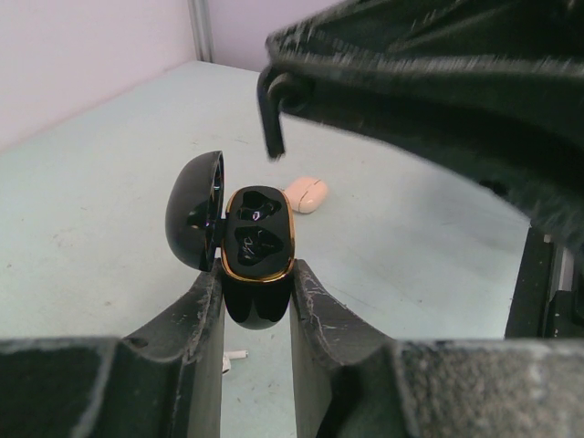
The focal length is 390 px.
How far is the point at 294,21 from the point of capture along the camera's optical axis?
744mm

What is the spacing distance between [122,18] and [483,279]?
28.12 inches

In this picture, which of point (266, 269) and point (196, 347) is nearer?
point (196, 347)

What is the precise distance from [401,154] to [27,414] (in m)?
0.567

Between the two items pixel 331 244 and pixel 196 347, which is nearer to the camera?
pixel 196 347

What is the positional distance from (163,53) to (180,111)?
0.215m

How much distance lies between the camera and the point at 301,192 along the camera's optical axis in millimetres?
457

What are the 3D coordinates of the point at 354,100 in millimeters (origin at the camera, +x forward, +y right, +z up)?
(125, 20, 37)

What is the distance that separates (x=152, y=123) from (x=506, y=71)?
625 mm

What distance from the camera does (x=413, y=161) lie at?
0.547 meters

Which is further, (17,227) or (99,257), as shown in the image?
(17,227)

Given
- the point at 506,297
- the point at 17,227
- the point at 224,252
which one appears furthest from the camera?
the point at 17,227

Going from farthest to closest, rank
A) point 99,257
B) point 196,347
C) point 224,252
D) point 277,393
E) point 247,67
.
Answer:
point 247,67, point 99,257, point 277,393, point 224,252, point 196,347

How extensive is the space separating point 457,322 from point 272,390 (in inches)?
6.78

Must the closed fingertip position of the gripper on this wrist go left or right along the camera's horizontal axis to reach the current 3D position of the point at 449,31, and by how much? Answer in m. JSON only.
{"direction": "right", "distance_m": 0.057}

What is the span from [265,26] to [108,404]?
0.851 meters

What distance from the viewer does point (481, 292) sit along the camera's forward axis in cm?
37.5

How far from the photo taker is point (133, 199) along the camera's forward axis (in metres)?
0.486

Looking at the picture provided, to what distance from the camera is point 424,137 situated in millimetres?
123

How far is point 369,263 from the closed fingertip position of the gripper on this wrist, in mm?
271

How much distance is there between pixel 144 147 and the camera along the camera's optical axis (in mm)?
583

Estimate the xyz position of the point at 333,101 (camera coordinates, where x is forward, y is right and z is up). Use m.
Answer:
(0.127, 0.013, 0.038)

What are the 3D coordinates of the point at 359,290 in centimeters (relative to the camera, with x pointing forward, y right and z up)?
(37.6, 6.3, -6.8)

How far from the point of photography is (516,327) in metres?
0.352

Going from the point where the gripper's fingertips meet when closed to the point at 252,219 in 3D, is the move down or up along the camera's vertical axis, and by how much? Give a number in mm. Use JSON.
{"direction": "up", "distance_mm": 18}

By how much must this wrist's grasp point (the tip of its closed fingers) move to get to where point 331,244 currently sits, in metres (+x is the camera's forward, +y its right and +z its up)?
(0.274, 0.053, -0.009)

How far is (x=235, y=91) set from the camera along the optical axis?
0.731 meters
